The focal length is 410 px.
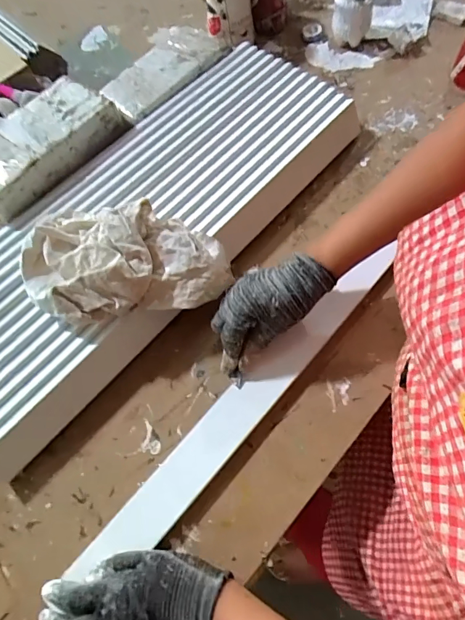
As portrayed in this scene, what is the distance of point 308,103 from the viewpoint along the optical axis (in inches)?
23.70

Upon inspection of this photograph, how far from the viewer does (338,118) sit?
580 millimetres

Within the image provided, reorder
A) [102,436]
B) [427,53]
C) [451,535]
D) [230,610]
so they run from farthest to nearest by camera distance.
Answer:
[427,53] > [102,436] > [230,610] > [451,535]

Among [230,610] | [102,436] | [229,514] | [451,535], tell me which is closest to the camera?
[451,535]

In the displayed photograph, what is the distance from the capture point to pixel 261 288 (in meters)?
0.42

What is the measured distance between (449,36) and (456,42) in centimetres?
2.4

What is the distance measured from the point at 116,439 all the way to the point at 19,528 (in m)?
0.13

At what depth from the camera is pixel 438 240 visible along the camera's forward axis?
0.23 metres

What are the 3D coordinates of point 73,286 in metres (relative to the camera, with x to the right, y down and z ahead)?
(-0.169, -0.025, 0.436)

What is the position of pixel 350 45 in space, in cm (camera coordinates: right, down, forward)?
(20.2, -45.1, 70.3)

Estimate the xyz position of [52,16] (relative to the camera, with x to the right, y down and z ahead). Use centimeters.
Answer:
(-44.1, -71.9, 100.7)

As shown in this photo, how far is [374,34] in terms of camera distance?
702 millimetres

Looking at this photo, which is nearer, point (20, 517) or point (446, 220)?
point (446, 220)

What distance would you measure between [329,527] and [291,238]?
15.73 inches

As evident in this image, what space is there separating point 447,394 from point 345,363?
28.2cm

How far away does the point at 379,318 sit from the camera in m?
0.50

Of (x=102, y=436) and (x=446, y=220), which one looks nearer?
(x=446, y=220)

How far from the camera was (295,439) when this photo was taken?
451 mm

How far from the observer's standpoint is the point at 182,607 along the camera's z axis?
0.36 meters

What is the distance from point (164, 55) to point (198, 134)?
0.17m

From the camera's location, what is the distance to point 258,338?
44.1 cm

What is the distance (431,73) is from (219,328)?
55.5cm

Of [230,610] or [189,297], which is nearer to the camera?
[230,610]
